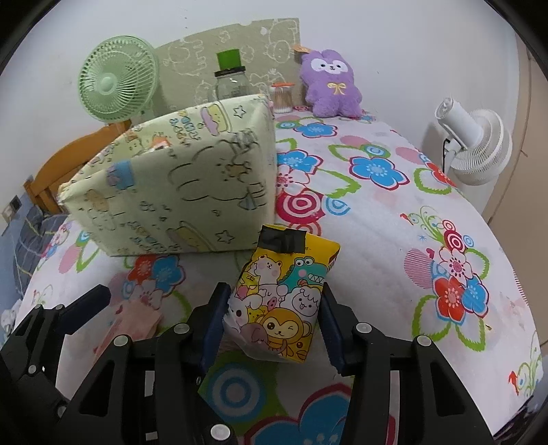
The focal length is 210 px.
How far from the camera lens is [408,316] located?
11.5 cm

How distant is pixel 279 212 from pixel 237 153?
10.1 centimetres

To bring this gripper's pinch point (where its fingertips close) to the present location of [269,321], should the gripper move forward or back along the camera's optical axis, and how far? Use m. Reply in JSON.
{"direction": "back", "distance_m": 0.033}

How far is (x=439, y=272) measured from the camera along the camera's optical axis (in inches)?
5.15

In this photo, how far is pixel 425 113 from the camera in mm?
492

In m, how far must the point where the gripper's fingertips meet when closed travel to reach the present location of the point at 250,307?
0.029

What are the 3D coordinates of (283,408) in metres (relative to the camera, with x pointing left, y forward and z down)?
(-0.006, 0.090, 0.099)

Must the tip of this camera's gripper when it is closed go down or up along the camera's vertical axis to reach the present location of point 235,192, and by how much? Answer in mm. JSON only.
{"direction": "up", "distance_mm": 62}

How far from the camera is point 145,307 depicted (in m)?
0.141

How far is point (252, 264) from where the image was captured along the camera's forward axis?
11.8 centimetres

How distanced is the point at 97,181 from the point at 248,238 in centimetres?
12.4

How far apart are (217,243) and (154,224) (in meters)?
0.053

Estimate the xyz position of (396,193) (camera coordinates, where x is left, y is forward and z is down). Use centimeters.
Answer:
(-13.9, 20.4, -4.7)

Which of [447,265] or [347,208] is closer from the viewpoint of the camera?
[447,265]

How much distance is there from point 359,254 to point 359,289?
32 mm

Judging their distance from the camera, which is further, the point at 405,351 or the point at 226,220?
the point at 226,220

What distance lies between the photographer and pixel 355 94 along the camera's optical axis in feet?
1.259

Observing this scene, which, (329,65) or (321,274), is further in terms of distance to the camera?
(329,65)

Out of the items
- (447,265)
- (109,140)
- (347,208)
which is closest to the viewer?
(447,265)

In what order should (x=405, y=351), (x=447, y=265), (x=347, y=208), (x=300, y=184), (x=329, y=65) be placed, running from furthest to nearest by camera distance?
(x=329, y=65) → (x=300, y=184) → (x=347, y=208) → (x=447, y=265) → (x=405, y=351)

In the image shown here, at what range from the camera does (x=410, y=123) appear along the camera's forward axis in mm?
531

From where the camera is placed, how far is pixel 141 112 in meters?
0.393

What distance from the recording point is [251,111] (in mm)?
213

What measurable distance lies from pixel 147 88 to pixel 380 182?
0.469 m

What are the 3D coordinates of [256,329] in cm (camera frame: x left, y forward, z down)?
(0.8, 9.5, 4.6)

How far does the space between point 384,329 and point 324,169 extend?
0.197 meters

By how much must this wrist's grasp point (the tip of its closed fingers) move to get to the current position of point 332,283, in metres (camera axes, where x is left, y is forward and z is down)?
(-0.042, 0.015, -0.002)
